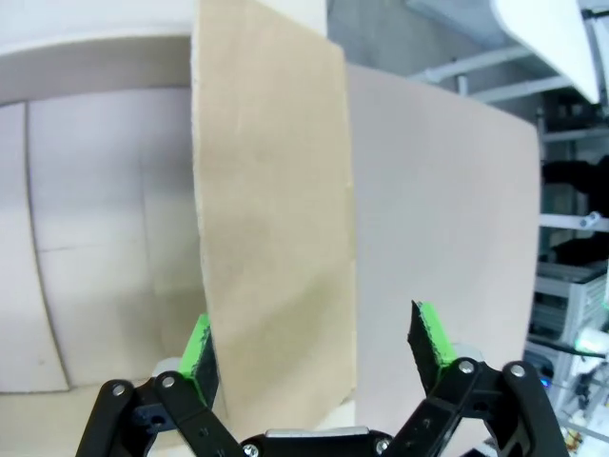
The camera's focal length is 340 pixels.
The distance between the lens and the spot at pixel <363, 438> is 73 mm.
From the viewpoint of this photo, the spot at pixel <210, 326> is 118 mm away.
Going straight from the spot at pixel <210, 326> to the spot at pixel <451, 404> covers 83 mm.
